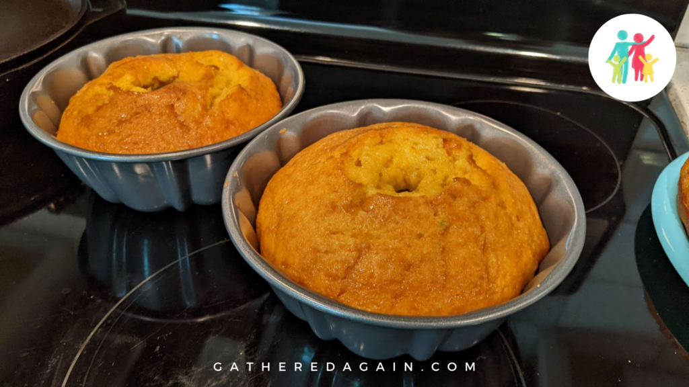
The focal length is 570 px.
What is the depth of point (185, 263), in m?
0.442
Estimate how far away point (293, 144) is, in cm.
46.2
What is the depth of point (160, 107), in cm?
46.5
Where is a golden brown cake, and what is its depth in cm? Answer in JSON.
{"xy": [401, 222], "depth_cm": 37.2}
